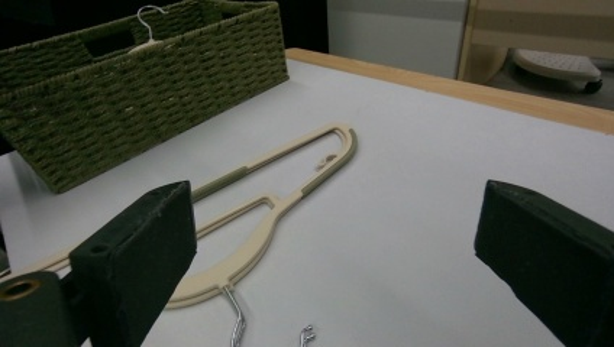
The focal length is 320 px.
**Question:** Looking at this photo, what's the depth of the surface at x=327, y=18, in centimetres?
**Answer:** 169.9cm

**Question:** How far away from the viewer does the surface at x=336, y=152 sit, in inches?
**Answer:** 14.1in

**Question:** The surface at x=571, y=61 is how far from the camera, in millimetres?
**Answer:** 1505mm

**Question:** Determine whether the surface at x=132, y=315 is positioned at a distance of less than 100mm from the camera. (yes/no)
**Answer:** Yes

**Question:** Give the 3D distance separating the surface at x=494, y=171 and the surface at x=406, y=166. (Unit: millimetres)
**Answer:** 82mm

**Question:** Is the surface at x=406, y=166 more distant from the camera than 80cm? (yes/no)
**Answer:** No

